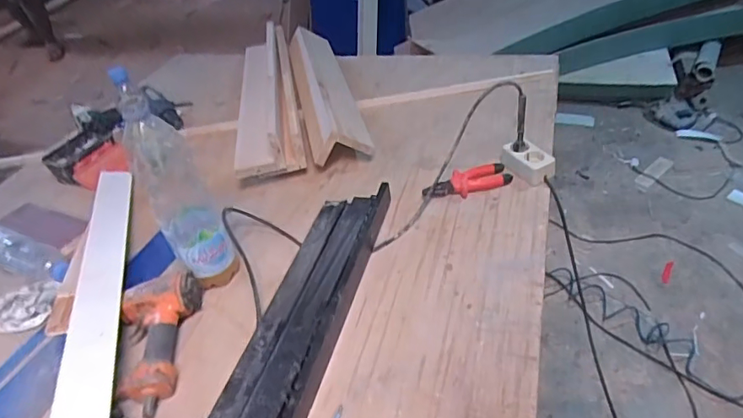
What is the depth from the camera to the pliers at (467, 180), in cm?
101.0
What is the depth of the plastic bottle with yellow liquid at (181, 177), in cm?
79.3
